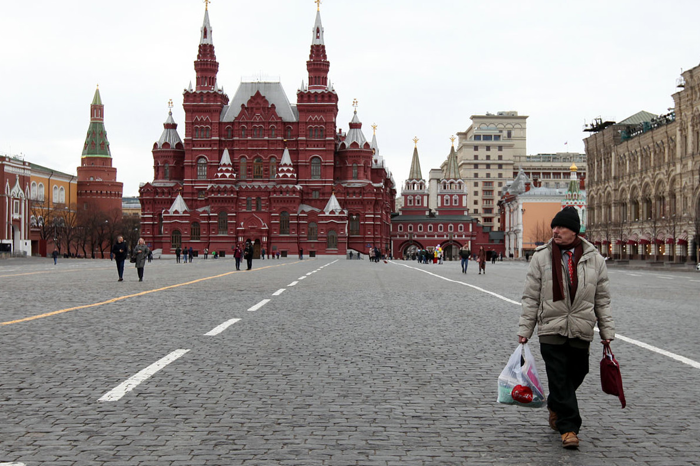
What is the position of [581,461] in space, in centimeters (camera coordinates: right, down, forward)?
(140, 139, 496)

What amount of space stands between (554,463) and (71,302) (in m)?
14.5

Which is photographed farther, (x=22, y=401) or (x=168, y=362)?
(x=168, y=362)

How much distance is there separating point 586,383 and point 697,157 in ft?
212

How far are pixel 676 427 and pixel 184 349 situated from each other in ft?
19.7

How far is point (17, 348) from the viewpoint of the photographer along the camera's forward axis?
9864mm

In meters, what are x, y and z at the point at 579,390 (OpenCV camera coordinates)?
(2.08, 1.44, 7.46)

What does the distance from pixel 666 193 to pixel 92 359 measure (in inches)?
2804

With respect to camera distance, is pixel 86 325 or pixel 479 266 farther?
pixel 479 266

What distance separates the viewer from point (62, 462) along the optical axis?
4886 millimetres

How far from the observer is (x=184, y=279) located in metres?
30.1

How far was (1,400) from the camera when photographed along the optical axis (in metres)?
6.73

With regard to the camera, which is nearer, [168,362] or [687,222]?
[168,362]

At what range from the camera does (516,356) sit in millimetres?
5718

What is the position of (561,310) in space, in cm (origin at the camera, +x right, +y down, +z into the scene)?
(143, 53, 559)

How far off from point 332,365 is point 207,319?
5488mm

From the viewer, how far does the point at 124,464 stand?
486 centimetres

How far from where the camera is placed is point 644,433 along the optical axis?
5639 millimetres

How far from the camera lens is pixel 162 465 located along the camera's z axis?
4.83 m

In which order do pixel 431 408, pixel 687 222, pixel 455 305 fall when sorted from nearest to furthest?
1. pixel 431 408
2. pixel 455 305
3. pixel 687 222

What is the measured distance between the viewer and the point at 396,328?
1281 centimetres

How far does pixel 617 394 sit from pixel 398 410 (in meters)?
1.75

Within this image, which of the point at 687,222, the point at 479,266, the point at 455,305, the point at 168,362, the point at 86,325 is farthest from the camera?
the point at 687,222
